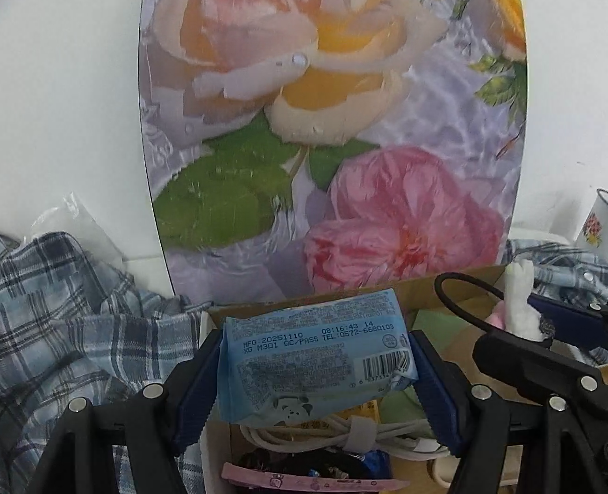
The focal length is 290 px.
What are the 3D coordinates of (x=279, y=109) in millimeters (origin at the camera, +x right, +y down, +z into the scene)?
(-16, -85, 163)

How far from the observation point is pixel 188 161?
0.173m

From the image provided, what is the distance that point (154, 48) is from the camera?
0.447 feet

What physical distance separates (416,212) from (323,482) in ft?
0.595

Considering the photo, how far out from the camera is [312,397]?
0.089 m

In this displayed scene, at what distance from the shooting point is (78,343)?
0.472ft

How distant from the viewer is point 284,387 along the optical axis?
88 millimetres

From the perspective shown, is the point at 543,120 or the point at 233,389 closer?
the point at 233,389

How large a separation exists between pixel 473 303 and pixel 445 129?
14.1 cm

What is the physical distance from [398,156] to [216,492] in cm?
21.8

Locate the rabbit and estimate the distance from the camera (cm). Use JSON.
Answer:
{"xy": [521, 307], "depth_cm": 8.4}

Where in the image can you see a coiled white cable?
(350, 438)

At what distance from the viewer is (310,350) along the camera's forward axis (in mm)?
92

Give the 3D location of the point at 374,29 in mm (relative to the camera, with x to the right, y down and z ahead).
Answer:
(43, -140, 141)

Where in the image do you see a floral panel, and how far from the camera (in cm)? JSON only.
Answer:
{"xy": [332, 119], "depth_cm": 16.8}

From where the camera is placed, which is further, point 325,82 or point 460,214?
point 460,214

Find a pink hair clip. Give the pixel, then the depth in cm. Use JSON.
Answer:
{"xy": [313, 482], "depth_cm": 9.5}

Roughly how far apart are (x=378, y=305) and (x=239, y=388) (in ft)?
0.196

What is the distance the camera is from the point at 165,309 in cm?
18.9

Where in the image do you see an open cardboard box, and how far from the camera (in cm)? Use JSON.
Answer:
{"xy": [452, 287], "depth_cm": 19.5}

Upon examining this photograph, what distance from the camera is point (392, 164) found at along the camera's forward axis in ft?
0.600
